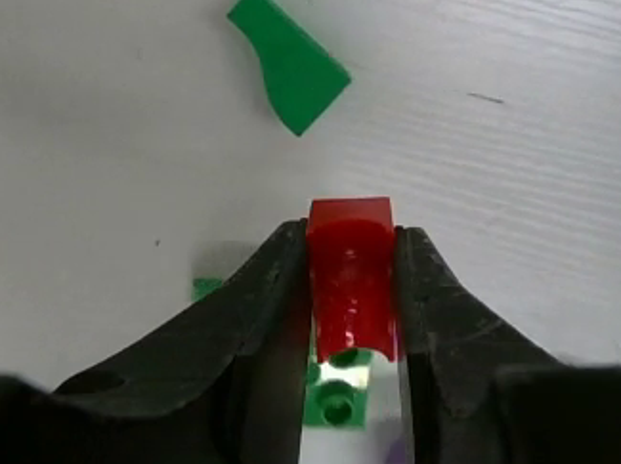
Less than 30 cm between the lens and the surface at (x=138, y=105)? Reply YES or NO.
YES
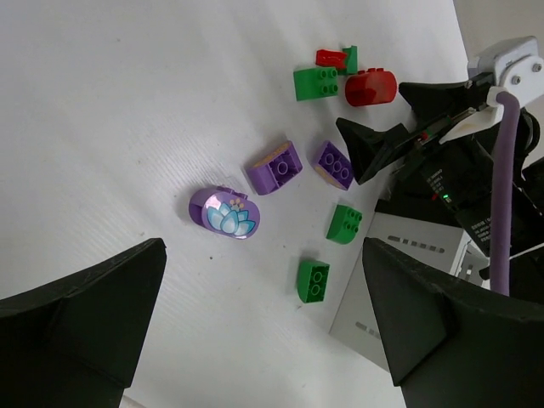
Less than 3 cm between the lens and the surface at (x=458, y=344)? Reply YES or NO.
NO
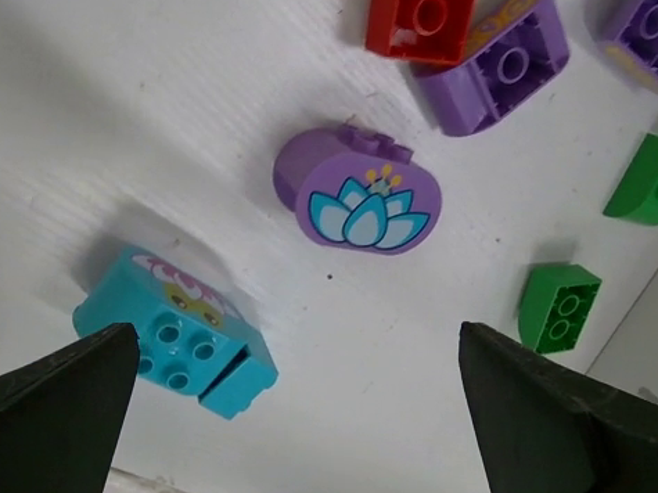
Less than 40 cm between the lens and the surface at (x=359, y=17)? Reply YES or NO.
YES
